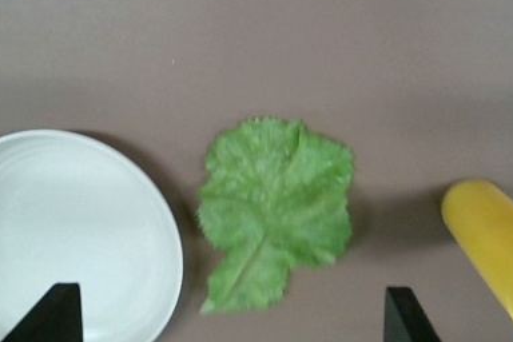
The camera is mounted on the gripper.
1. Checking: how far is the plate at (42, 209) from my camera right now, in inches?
16.4
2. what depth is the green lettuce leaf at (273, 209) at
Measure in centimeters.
38.5
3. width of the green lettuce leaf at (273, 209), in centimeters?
11.2
